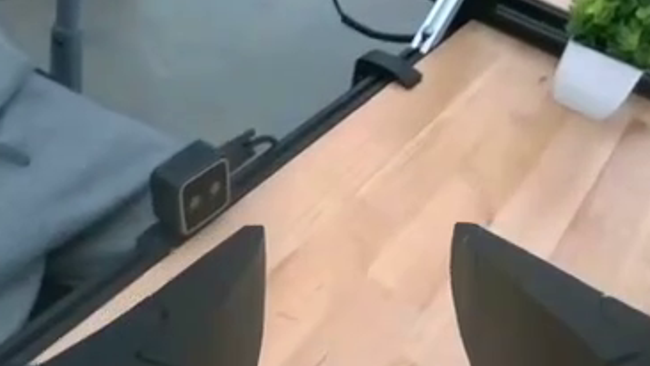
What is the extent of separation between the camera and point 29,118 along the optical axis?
0.647m

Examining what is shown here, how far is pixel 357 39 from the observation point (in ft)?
6.831

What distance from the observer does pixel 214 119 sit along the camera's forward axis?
66.46 inches

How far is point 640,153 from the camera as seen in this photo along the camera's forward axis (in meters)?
0.515

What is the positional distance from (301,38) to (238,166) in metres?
1.731

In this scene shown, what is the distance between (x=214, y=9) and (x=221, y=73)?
0.422 m

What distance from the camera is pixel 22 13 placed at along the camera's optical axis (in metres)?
1.955

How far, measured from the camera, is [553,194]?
1.518 ft

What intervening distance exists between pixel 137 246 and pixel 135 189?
0.295 m

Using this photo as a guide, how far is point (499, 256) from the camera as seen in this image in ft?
0.301

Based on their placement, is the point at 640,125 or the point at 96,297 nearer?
the point at 96,297

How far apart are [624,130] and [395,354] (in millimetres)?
335

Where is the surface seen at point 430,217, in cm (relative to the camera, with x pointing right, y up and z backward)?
(7.7, -2.5, -42.8)

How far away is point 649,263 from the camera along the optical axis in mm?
425

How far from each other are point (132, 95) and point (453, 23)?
131.2cm

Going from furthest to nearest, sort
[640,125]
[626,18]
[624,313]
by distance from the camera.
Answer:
[640,125]
[626,18]
[624,313]

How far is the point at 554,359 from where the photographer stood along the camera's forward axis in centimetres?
7.3

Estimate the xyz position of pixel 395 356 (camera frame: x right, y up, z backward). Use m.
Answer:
(0.041, -0.101, -0.347)

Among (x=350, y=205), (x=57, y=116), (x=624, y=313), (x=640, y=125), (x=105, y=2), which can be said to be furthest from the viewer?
(x=105, y=2)

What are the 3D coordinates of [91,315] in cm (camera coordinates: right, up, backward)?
(-13.7, -7.7, -33.7)

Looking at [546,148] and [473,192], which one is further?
[546,148]

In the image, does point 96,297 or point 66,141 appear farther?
point 66,141

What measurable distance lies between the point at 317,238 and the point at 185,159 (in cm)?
10.5
